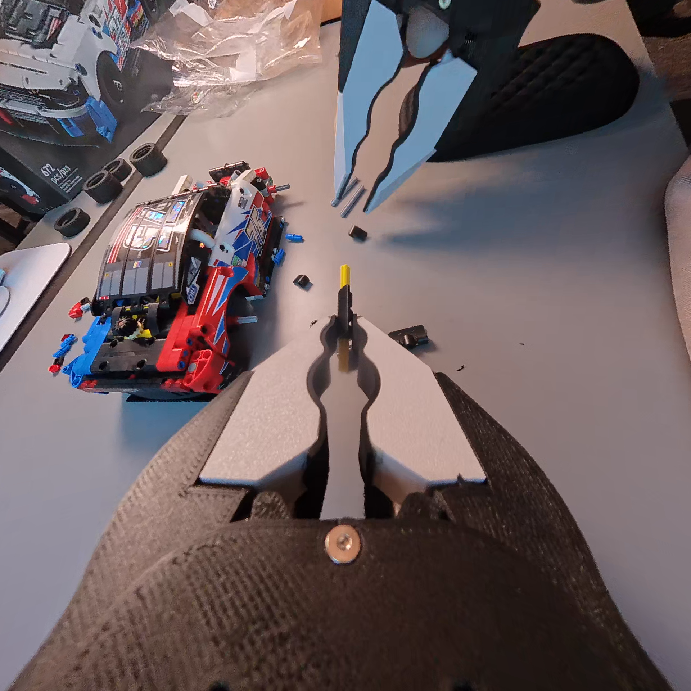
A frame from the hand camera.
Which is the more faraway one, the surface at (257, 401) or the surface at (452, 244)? surface at (452, 244)
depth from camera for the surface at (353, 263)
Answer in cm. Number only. 23.7
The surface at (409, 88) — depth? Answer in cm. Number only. 33.4
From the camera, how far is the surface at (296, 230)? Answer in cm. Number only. 27.5
